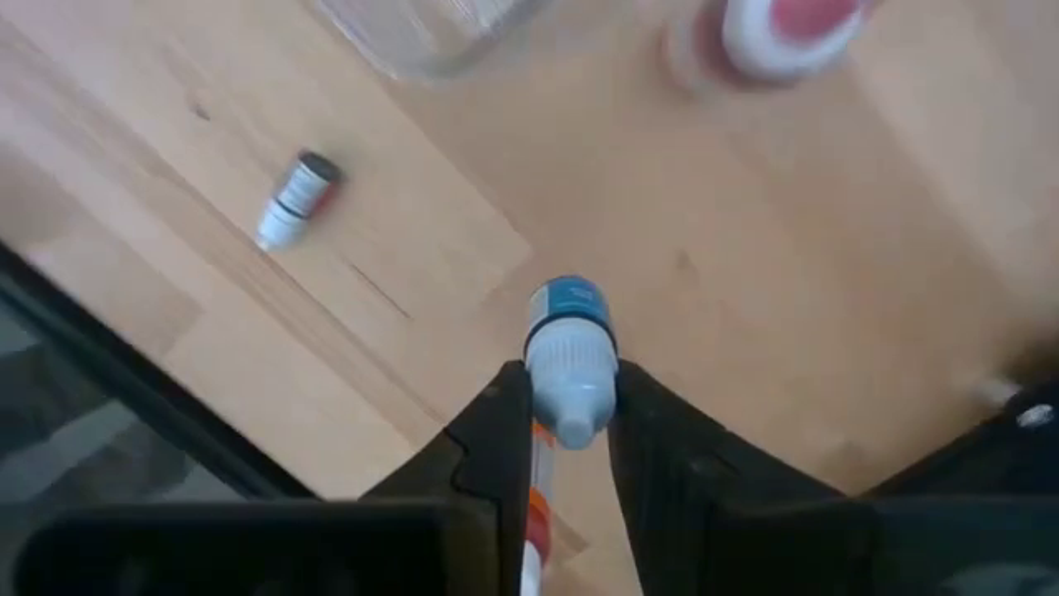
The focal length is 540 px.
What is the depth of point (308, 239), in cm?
24.8
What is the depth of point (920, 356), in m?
0.245
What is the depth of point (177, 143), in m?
0.237
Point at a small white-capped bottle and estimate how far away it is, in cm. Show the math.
Pixel: (571, 348)
Edge pixels: (528, 370), (616, 355)
Span in the image = √((616 - 528)² + (370 - 355)²) = 89 px
Physical span ≈ 1.7 cm
Depth = focal length × physical span / span in the image = 540 × 1.7 / 89 = 10.3 cm
